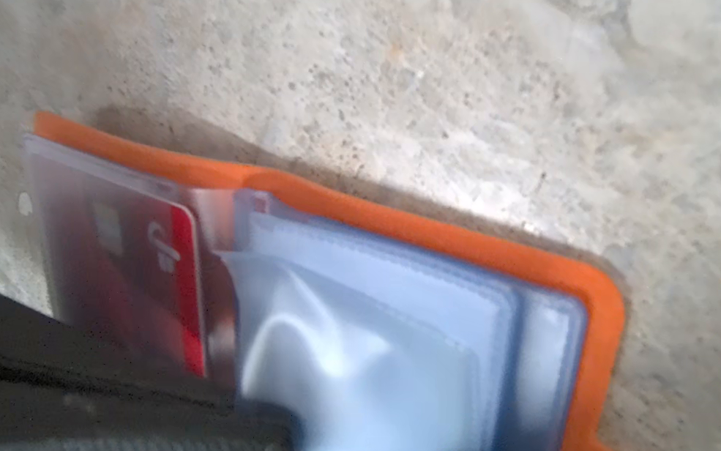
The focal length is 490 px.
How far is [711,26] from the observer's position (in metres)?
0.056

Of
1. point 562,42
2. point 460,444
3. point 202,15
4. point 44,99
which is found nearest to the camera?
point 562,42

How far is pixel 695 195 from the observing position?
0.062m

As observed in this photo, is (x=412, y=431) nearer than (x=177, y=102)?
Yes

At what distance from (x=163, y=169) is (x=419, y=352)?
0.072 meters

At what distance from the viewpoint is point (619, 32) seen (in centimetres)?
6.3

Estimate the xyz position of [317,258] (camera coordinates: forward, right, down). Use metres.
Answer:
(0.097, -0.007, 0.006)

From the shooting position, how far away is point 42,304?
19.4cm

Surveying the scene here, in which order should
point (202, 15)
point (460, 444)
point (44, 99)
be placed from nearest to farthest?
point (460, 444) → point (202, 15) → point (44, 99)

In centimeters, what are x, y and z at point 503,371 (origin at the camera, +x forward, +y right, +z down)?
(8.1, 2.5, 2.3)

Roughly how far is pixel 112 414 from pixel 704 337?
0.321 ft

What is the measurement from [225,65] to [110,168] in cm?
3.6

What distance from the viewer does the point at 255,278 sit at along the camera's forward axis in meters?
0.108

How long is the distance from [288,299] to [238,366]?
0.078 feet

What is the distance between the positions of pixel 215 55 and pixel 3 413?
0.069 meters

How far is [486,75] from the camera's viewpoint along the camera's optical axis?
77 mm

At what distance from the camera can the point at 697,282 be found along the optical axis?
0.065m

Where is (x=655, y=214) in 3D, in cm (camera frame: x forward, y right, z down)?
(6.6, 4.4, -0.1)

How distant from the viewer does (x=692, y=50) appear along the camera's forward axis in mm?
58

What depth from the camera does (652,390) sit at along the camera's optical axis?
7.3cm

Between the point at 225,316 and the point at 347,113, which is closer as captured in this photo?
the point at 347,113

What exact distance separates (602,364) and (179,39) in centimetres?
10.7
